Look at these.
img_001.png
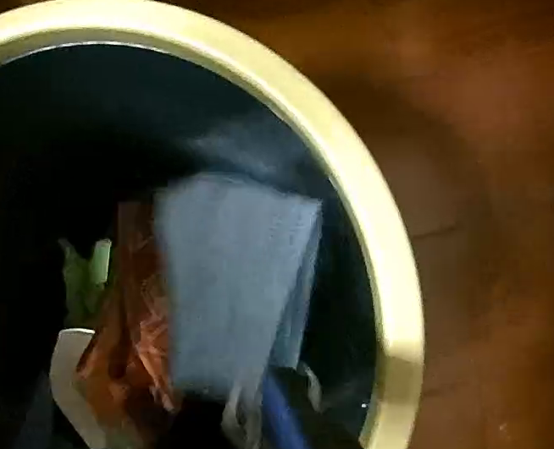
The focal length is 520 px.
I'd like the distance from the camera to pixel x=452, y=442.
~0.374m.
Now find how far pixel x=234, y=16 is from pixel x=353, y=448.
~0.368m.
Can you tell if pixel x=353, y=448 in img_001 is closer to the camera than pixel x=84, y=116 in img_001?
Yes.
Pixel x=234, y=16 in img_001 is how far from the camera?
~0.395m.
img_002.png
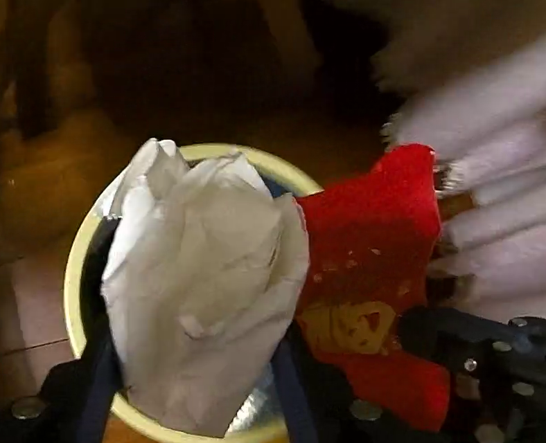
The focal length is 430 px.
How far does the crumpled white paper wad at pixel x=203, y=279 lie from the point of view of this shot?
~0.094m.
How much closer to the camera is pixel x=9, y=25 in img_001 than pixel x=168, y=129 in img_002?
0.426m.
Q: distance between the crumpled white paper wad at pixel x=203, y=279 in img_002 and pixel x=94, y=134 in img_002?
~0.518m.
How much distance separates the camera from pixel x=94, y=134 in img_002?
~0.540m.
